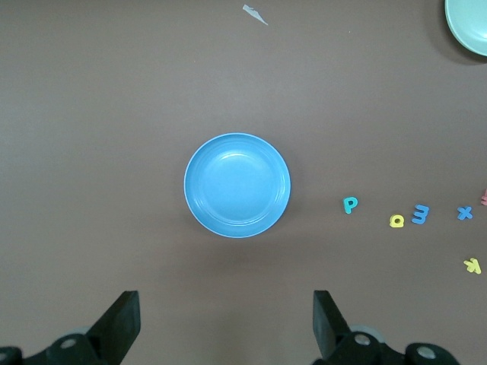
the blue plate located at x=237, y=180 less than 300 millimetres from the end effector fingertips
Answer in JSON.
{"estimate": false}
